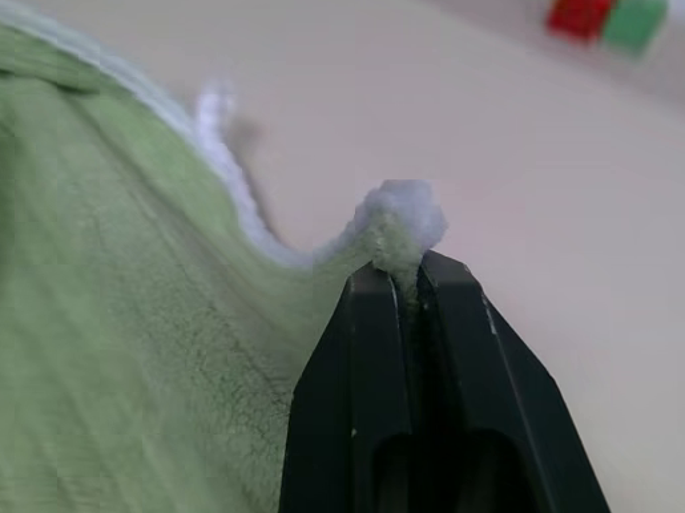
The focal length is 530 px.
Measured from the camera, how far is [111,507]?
12.8 cm

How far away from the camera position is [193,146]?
0.21 meters

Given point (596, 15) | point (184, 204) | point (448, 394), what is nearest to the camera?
point (448, 394)

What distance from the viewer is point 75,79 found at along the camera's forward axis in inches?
9.13

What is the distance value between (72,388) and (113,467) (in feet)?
0.09

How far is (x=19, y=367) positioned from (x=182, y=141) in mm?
103

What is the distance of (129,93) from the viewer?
22.8 centimetres

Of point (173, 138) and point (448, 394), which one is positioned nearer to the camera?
point (448, 394)

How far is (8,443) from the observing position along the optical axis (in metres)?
0.14

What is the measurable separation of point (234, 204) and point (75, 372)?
78 mm

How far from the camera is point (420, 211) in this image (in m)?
0.09

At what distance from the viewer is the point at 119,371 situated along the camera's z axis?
0.15 meters

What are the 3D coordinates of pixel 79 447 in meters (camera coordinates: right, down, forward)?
(-0.067, 0.049, 0.135)

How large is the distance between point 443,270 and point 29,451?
120mm

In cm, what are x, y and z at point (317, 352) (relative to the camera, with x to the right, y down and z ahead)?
(-0.3, 1.3, 7.0)

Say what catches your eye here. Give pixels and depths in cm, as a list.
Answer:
- white hem [399, 219]: 9.0 cm

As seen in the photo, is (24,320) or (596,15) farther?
(596,15)

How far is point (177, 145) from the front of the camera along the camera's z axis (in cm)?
20.9
